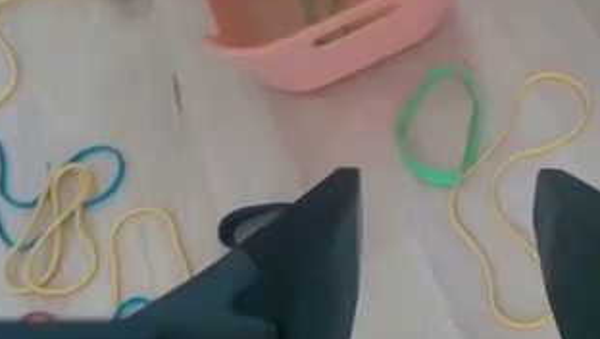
Which object has the greater depth, point (272, 286) or point (389, 16)? Answer in a sentence. -> Measured from the camera, the farther of point (272, 286) and point (389, 16) is point (389, 16).
Measure how much further back point (539, 18) is relative to point (237, 297). Answer in a sentence. -> The depth offset of point (539, 18) relative to point (237, 297) is 27.6 centimetres.
What distance separates point (241, 122) from the camera? Answer in a sentence. -> The depth of point (241, 122) is 37.4 centimetres.
Check whether the distance from the camera to point (508, 251) exceeds 72 centimetres. -> no
Given 55 centimetres, is point (587, 145) nearer the camera than that? -> yes
